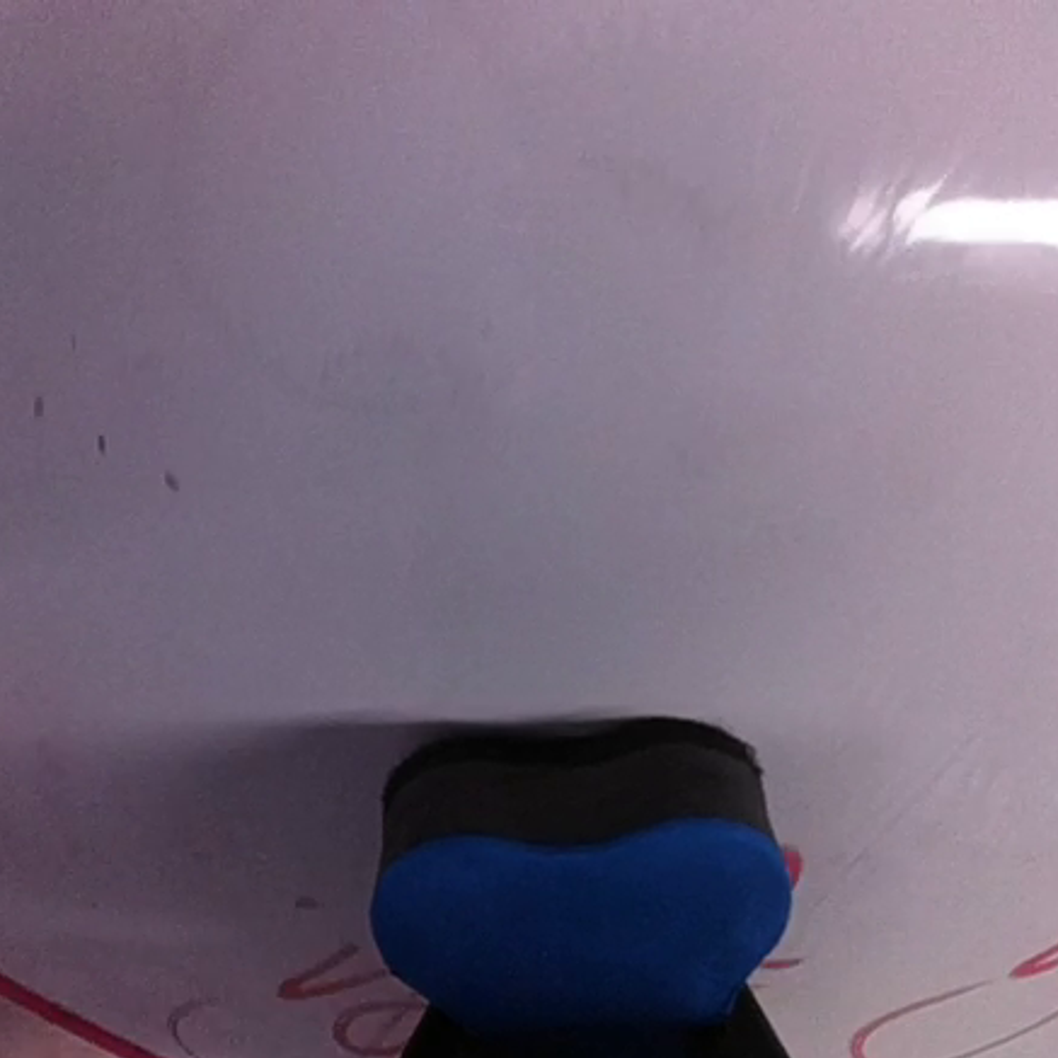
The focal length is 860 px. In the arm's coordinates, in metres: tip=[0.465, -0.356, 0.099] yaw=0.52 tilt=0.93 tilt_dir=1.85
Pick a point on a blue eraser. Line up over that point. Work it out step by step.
Blue eraser: at (577, 909)
Going straight down, the gripper lands at: (588, 1006)
Gap right in the picture ≈ -0.010 m
Gap up in the picture ≈ 0.010 m
Picture right, in the arm's axes = (cos(yaw), sin(yaw)) = (cos(0.52), sin(0.52)) = (0.868, 0.497)
Picture up, in the arm's axes = (-sin(yaw), cos(yaw)) = (-0.497, 0.868)
Move = gap right × picture right + gap up × picture up = -0.010 × (0.868, 0.497) + 0.010 × (-0.497, 0.868) = (-0.014, 0.004) m
Goal = tip + move = (0.465, -0.356) + (-0.014, 0.004) = (0.451, -0.352) m
Length of the move = √((-0.014)² + 0.004²) = 0.015 m
Lined up before the move (within 0.02 m)? 0.015 < 0.02, so yes
